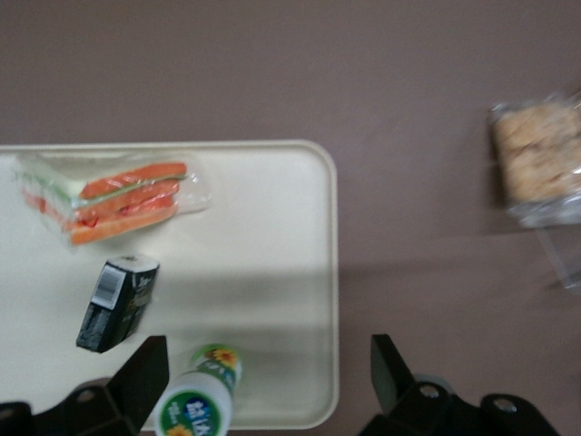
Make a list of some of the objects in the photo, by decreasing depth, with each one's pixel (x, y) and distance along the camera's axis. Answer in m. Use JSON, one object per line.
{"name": "white tray", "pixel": [254, 272], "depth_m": 0.331}
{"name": "packaged brown biscuit", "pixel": [538, 143], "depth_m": 0.295}
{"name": "black box", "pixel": [123, 291], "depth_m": 0.280}
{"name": "white plastic bottle", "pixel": [199, 401], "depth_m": 0.246}
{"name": "wrapped sandwich", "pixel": [89, 197], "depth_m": 0.234}

